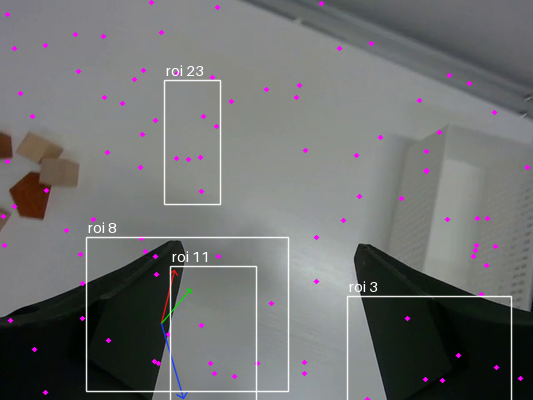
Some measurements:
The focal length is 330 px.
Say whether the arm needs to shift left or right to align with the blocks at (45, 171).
left

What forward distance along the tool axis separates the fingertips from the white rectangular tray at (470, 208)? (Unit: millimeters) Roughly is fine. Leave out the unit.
203

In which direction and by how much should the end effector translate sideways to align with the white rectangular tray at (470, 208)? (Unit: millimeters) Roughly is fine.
right 277

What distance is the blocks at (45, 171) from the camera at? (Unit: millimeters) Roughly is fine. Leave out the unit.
384

